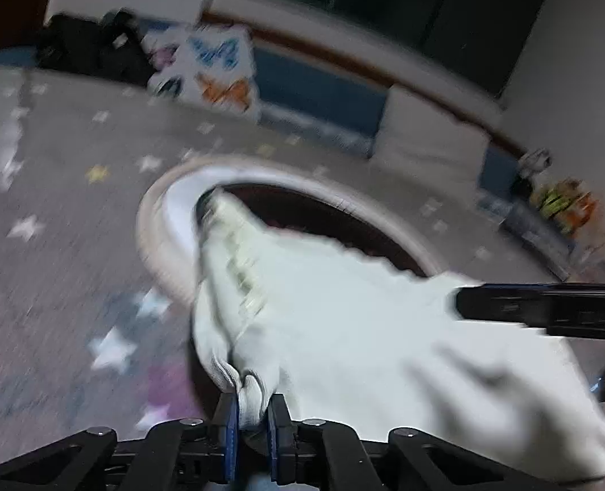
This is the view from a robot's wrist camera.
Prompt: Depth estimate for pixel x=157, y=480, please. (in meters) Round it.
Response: I'd estimate 0.07 meters.

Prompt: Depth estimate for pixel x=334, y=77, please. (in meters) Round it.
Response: I'd estimate 1.87 meters.

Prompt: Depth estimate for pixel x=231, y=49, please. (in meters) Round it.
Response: I'd estimate 1.62 meters.

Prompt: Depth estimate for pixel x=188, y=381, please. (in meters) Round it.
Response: I'd estimate 0.20 meters.

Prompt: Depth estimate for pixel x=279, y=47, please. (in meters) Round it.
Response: I'd estimate 2.00 meters.

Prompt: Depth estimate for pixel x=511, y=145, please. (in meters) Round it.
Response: I'd estimate 2.39 meters.

